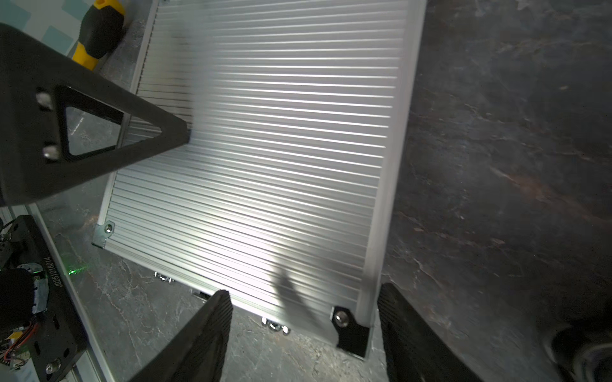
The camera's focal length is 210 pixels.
1. To aim straight at the yellow-handled screwdriver near (103,20), how far up or down in the end effector's frame should the gripper travel?
Approximately 139 mm up.
2. L/R offset to the yellow-handled screwdriver near (103,20) from the tips?
About 240 mm left.
3. Suppose you drive the end effector forward by 400 mm. Would you still come up short of the yellow-handled screwdriver near (103,20)?
No
